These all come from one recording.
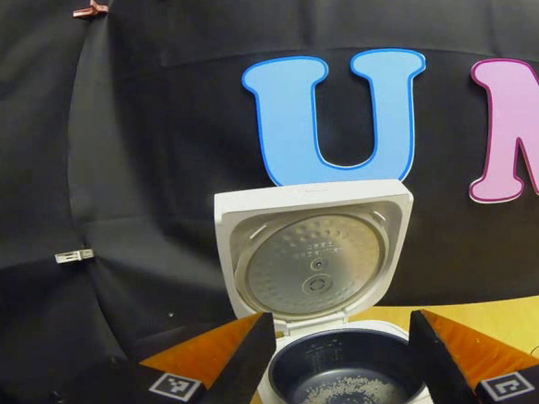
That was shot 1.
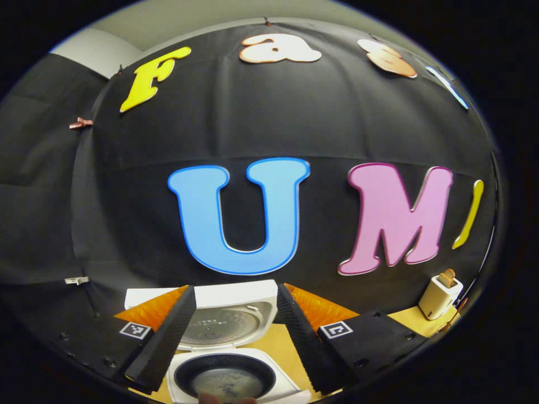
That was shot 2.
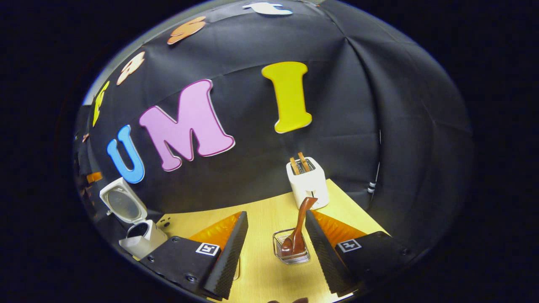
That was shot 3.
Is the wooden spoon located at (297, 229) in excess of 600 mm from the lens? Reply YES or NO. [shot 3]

NO

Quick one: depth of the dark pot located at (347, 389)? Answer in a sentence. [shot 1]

I'd estimate 364 mm.

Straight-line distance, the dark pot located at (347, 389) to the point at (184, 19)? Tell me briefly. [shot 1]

roughly 867 mm

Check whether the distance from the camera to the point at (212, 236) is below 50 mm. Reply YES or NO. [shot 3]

NO

